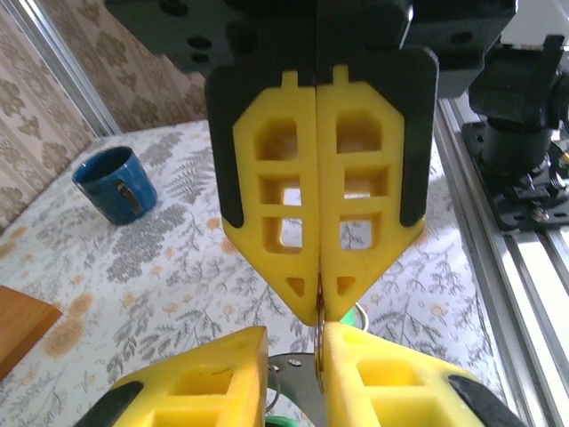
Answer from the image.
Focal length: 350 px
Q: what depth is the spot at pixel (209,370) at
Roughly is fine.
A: 73 millimeters
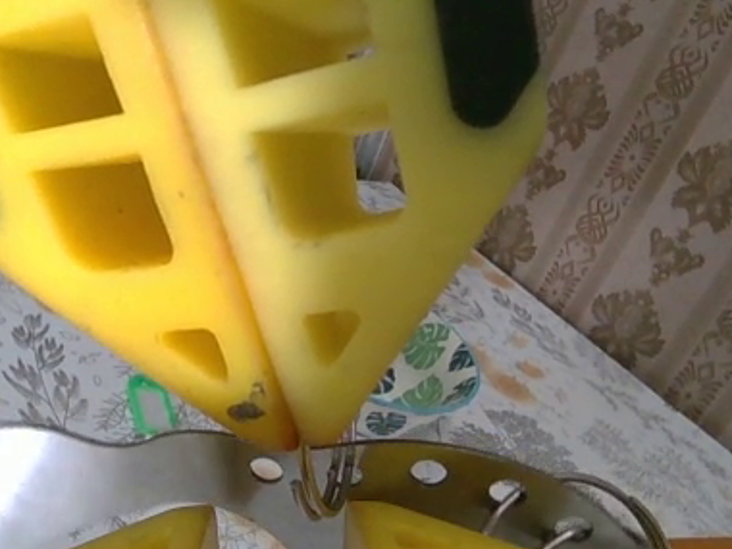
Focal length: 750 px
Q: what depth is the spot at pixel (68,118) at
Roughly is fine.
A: 58 millimeters
